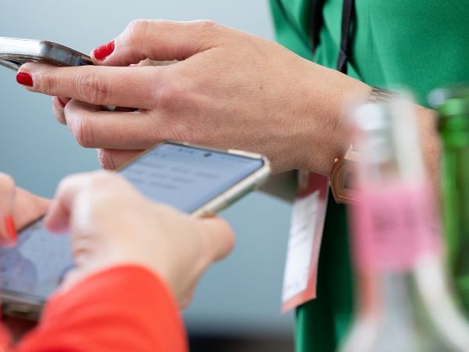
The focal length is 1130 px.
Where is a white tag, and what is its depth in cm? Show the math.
Position in the image: (300, 246)
Endpoints: (291, 298), (309, 194)
Apparent size = sqrt((309 - 291)**2 + (298 - 194)**2) = 106 px
Real size ~ 6.3 cm
Distance from the camera = focal length * real size / apparent size = 1130 * 6.3 / 106 = 67.2 cm
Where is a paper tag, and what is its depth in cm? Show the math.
Position in the image: (304, 240)
Endpoints: (293, 307), (315, 174)
Apparent size = sqrt((315 - 293)**2 + (307 - 174)**2) = 135 px
Real size ~ 8.0 cm
Distance from the camera = focal length * real size / apparent size = 1130 * 8.0 / 135 = 67.0 cm
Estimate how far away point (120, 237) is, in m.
0.435
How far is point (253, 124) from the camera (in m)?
0.646
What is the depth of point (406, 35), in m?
0.670
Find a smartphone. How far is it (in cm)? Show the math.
Position in the image: (155, 181)
Endpoints: (0, 285), (255, 153)
Apparent size = sqrt((255 - 0)**2 + (285 - 153)**2) = 287 px
Real size ~ 12.9 cm
Distance from the camera = focal length * real size / apparent size = 1130 * 12.9 / 287 = 50.8 cm
